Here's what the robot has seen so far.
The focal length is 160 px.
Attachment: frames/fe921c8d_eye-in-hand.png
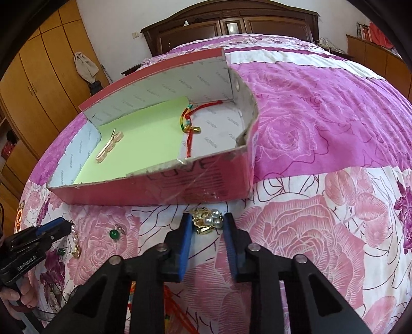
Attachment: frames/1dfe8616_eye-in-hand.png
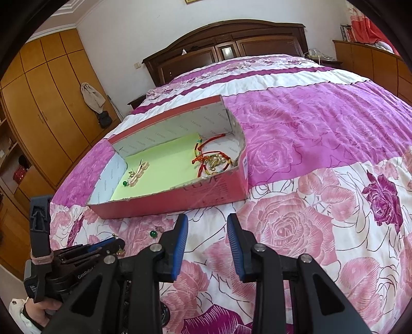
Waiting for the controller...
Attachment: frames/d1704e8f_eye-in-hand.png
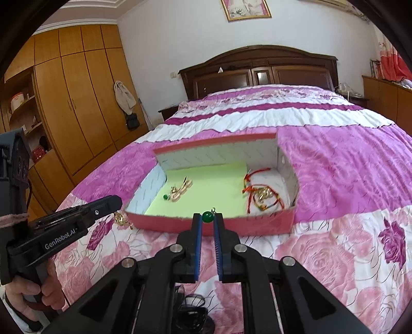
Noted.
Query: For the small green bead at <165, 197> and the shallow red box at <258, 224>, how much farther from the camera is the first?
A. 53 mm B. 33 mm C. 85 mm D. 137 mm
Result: D. 137 mm
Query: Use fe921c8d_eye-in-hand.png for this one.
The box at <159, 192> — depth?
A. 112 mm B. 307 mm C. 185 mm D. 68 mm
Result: A. 112 mm
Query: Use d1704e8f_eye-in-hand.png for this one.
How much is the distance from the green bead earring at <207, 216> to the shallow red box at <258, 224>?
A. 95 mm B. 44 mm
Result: A. 95 mm
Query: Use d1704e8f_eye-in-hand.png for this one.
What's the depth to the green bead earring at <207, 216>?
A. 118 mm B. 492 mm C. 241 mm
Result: A. 118 mm
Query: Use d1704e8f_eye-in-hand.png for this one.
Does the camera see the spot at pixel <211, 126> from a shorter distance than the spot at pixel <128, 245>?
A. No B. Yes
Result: A. No
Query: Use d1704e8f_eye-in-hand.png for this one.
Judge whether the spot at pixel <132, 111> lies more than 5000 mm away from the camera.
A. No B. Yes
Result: A. No
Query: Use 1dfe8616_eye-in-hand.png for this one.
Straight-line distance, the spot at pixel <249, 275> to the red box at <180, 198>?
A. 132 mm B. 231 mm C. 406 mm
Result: A. 132 mm
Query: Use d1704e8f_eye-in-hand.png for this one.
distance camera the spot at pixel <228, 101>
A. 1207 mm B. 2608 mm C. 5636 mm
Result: A. 1207 mm
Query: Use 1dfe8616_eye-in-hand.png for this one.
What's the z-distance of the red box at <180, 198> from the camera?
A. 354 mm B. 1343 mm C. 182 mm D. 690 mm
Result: C. 182 mm
